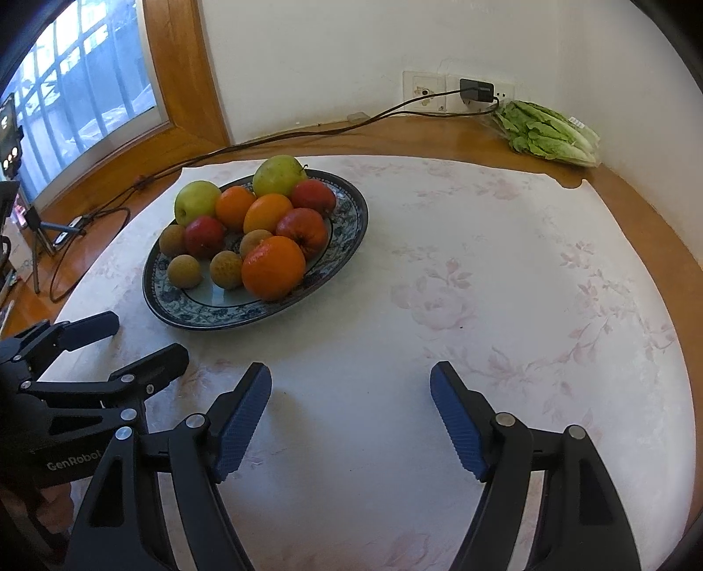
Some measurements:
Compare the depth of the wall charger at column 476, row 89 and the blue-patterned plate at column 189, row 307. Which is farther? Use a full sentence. Measured from the camera, the farther of the wall charger at column 476, row 89 and the blue-patterned plate at column 189, row 307 is the wall charger.
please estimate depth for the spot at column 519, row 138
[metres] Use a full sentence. The spot at column 519, row 138 is at a depth of 0.315m.
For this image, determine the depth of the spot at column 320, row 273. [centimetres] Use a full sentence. The estimated depth of the spot at column 320, row 273 from the camera is 15.6cm.
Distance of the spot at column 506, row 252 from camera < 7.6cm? no
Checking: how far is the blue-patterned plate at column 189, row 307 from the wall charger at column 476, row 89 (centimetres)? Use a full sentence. Going straight from the blue-patterned plate at column 189, row 307 to the wall charger at column 476, row 89 covers 52.8cm.
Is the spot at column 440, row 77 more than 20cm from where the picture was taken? yes
